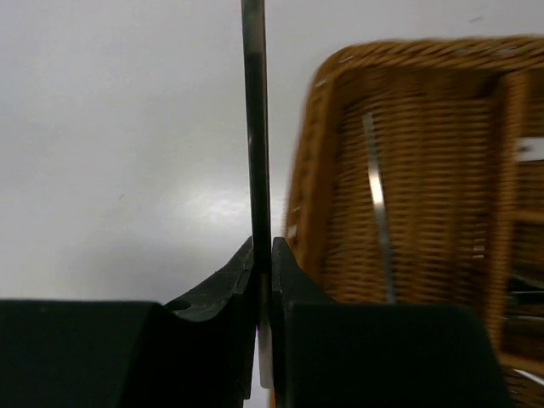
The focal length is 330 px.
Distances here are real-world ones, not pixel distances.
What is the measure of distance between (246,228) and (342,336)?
0.267 meters

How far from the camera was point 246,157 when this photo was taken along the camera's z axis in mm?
301

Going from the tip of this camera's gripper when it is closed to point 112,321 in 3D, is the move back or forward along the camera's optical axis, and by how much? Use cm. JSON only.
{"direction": "back", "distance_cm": 11.7}

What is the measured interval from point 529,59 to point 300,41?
174 millimetres

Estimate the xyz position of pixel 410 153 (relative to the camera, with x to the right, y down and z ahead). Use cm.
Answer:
(10.1, -3.7, 25.7)

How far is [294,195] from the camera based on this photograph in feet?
0.731

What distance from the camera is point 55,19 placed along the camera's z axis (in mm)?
376

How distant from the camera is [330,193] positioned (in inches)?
10.32

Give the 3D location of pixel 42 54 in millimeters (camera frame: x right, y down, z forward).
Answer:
(-272, -168, 378)

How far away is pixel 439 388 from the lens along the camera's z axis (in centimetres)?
2.9

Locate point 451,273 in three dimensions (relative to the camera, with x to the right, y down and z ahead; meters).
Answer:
(0.127, 0.053, 0.244)

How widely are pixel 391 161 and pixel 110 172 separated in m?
0.273

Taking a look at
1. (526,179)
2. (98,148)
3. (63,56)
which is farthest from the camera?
(63,56)

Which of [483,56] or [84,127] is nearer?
[483,56]

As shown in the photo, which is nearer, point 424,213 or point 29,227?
point 424,213

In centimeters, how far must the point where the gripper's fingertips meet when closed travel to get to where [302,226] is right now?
7.5

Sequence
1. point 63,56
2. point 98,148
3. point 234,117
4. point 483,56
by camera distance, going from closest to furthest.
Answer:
point 483,56, point 234,117, point 98,148, point 63,56

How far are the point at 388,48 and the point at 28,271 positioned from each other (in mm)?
412

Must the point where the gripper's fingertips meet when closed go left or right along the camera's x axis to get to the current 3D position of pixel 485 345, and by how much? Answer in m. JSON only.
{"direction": "right", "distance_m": 0.026}

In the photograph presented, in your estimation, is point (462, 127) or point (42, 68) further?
point (42, 68)

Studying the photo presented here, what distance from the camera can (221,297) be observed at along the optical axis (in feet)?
0.263

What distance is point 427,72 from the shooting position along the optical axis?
0.723 feet

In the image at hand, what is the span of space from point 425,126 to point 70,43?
382 mm

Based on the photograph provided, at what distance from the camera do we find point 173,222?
12.44 inches

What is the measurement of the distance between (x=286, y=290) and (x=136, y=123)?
0.307m

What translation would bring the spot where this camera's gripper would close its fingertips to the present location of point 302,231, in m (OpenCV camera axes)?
(0.021, 0.001, 0.072)

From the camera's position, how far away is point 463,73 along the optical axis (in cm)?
21.3
